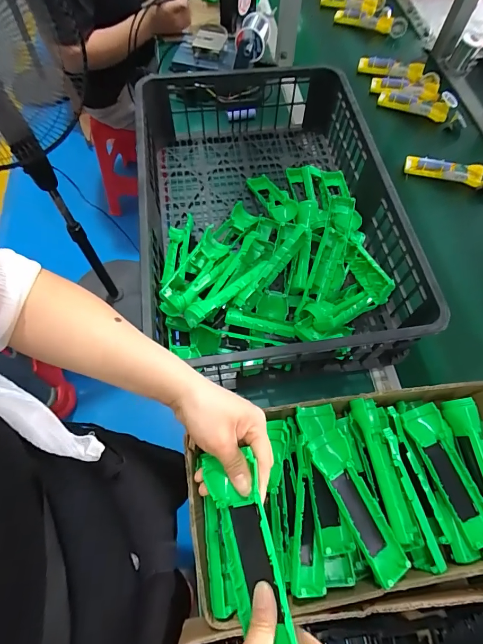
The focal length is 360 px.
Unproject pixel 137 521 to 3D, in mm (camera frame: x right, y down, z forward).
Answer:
(-105, 201, 364)

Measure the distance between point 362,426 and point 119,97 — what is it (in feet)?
3.85

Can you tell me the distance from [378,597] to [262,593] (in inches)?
7.29

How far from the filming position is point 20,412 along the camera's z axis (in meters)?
0.25

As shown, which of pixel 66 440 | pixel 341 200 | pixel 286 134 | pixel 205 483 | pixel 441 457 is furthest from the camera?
pixel 286 134

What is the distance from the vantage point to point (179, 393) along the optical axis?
32.9 cm

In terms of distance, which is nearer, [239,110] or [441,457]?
[441,457]

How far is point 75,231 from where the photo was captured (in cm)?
106.7

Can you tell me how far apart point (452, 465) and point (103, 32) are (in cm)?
115.9

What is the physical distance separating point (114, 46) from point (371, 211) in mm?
822

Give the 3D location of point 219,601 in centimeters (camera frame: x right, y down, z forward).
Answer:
(-2.3, 29.6, 38.3)

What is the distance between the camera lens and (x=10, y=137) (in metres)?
0.72

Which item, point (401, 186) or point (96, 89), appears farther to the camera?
point (96, 89)

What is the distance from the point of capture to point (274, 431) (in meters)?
0.45

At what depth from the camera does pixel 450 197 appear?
75.4cm

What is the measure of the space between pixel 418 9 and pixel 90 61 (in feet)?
2.95

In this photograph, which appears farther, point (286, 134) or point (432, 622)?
point (286, 134)

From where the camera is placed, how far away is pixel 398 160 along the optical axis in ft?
2.92

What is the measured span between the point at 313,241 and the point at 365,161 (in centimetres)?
16.3

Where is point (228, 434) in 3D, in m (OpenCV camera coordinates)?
(-0.011, 0.100, 0.321)

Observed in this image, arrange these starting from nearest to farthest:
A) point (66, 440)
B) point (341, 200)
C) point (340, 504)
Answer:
point (66, 440), point (340, 504), point (341, 200)

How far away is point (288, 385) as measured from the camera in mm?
558

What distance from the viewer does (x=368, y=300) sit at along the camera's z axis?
55.9 centimetres
